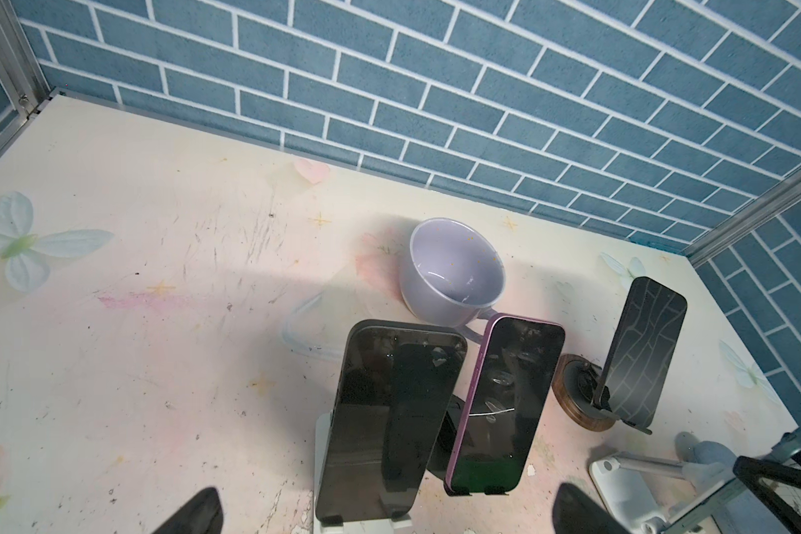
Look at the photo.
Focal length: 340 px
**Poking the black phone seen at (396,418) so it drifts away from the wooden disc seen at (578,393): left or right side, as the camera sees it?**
right

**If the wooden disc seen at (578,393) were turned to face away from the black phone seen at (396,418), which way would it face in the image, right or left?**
right

